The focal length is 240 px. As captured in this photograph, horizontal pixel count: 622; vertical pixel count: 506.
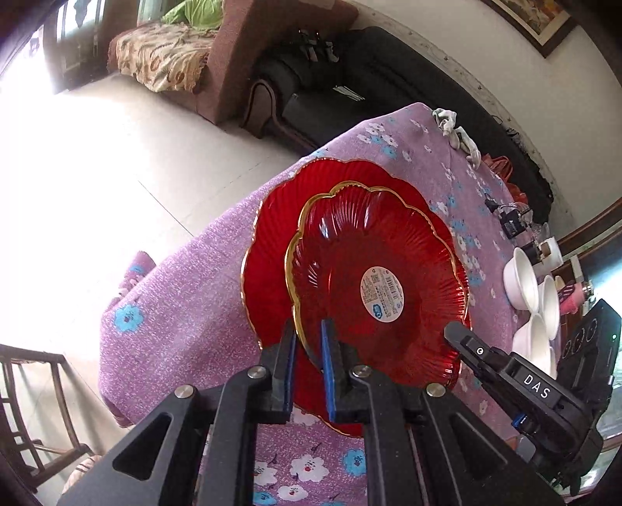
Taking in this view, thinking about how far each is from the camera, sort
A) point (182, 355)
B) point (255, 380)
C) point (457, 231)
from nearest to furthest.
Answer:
point (255, 380) < point (182, 355) < point (457, 231)

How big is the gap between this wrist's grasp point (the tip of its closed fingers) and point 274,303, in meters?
0.023

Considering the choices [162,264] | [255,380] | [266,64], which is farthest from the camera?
[266,64]

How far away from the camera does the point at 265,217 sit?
0.135 m

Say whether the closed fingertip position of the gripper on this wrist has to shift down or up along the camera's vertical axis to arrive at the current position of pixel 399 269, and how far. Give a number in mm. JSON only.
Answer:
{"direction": "up", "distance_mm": 28}

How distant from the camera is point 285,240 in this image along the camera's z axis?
5.54 inches

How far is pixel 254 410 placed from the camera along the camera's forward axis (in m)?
0.064

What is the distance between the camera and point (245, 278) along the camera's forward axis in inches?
4.75

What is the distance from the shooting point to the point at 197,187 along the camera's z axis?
1.004m

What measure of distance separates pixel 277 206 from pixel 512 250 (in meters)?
0.570

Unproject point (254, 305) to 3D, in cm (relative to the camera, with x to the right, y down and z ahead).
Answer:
(-2.9, 2.3, 12.0)

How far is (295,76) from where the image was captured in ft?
2.956

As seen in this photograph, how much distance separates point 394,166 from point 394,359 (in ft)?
0.802

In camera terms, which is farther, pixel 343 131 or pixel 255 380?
pixel 343 131

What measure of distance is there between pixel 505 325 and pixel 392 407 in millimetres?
385

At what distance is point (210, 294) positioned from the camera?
14.6 centimetres

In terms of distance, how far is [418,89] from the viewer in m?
1.058

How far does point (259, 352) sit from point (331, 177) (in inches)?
5.15

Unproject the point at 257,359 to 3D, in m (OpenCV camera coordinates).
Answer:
(-0.033, 0.062, 0.139)

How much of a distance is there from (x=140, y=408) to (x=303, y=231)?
0.501 ft

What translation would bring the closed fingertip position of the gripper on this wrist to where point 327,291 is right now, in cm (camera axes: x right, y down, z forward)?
(1.1, -1.6, 2.0)

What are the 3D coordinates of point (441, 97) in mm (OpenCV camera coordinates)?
(795, -998, 1030)

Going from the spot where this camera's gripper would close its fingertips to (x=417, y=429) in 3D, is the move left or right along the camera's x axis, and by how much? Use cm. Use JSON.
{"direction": "right", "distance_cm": 3.5}

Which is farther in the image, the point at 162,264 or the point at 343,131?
the point at 343,131

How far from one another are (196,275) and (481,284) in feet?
1.207

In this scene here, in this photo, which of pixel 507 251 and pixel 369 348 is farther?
pixel 507 251

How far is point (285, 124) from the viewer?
1.113 metres
